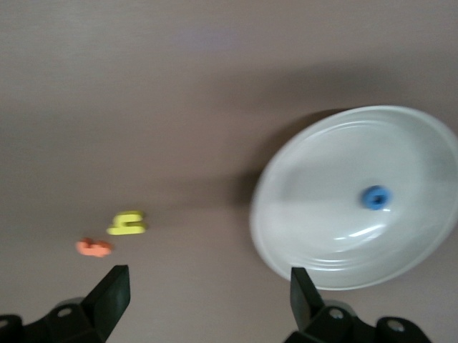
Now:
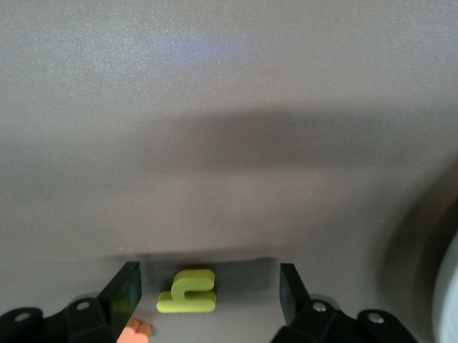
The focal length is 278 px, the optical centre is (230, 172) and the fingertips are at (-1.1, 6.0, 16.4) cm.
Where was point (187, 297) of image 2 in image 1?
[125, 225]
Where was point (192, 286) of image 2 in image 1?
[128, 219]
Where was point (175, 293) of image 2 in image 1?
[118, 223]
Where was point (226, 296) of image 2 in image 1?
[154, 222]
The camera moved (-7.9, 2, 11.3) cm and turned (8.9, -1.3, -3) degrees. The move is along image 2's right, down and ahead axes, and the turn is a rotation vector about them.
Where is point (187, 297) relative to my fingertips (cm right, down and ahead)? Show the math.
Match in image 1: (125, 225)
Lens distortion: small
With the camera's turn undone = (125, 225) rotated by (-8.9, 1.3, 3) degrees = (124, 265)
Shift in x = 124 - 187 = -63 px
Pixels from centre = 124 - 230 = -106 px
Depth = (focal length * move right - pixels from centre * move ahead) / shift = (278 * (-7.9) - (-106) * 11.3) / (-63) = (-2196.2 - (-1197.8)) / (-63) = -998.4 / (-63) = 15.8 cm
Right of the camera = (x - centre x) * depth / focal length = (187 - 230) * 15.8 / 278 = -2.4 cm
Down from the camera = (y - centre y) * depth / focal length = (297 - 172) * 15.8 / 278 = 7.1 cm
From the fingertips = (right, down, depth) - fingertips = (-2.4, 7.1, 15.8) - (-1.1, 6.0, 16.4) = (-1.3, 1.1, -0.6) cm
Is that point where the fingertips would close? maybe
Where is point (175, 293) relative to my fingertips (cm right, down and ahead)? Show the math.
Match in image 1: (118, 223)
Lens distortion: small
With the camera's turn undone = (118, 223) rotated by (-8.9, 1.3, 3) degrees = (117, 263)
Shift in x = 117 - 175 = -58 px
Pixels from centre = 117 - 230 = -113 px
Depth = (focal length * move right - pixels from centre * move ahead) / shift = (278 * (-7.9) - (-113) * 11.3) / (-58) = (-2196.2 - (-1276.9)) / (-58) = -919.3 / (-58) = 15.8 cm
Right of the camera = (x - centre x) * depth / focal length = (175 - 230) * 15.8 / 278 = -3.1 cm
Down from the camera = (y - centre y) * depth / focal length = (293 - 172) * 15.8 / 278 = 6.9 cm
From the fingertips = (right, down, depth) - fingertips = (-3.1, 6.9, 15.8) - (-1.1, 6.0, 16.4) = (-2.0, 0.9, -0.6) cm
Is that point where the fingertips would close? maybe
